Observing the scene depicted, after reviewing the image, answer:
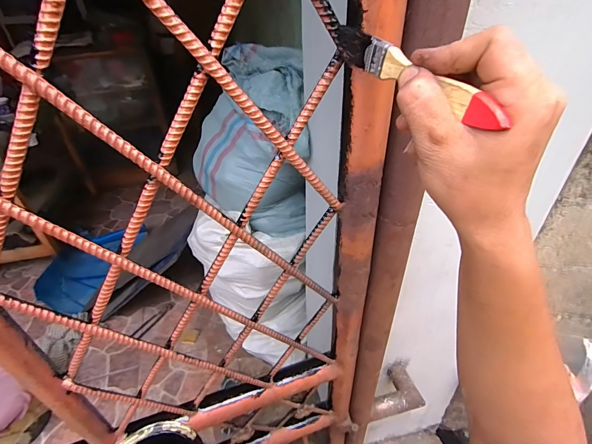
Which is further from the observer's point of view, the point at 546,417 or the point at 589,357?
the point at 589,357

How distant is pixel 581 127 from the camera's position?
537 millimetres

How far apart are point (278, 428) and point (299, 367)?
0.628ft

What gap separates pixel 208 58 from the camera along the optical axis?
233 mm

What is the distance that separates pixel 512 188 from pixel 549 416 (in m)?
0.18

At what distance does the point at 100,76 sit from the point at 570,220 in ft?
7.64

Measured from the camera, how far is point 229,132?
0.89 metres

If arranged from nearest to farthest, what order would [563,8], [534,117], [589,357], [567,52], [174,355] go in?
[534,117] < [563,8] < [567,52] < [589,357] < [174,355]

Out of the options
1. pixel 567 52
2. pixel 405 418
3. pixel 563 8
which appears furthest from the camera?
pixel 405 418

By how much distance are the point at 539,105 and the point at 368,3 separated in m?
0.16

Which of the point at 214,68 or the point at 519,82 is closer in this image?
the point at 519,82

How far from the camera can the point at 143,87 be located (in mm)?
2068

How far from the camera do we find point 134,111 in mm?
2114

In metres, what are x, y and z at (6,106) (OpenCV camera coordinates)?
(-1.230, -0.493, 1.341)

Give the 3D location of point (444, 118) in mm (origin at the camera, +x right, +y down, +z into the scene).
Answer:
(80, -56, 172)

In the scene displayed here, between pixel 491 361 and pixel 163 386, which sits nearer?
pixel 491 361

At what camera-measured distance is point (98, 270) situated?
170.6cm

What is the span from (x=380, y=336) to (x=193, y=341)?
103.0 cm

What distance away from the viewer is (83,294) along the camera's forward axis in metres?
1.52

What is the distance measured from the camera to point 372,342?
53.4 cm

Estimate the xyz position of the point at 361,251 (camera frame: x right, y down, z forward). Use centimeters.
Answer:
(8.1, 3.7, 39.6)

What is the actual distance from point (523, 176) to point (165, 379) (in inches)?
54.25

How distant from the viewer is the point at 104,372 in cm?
123.1
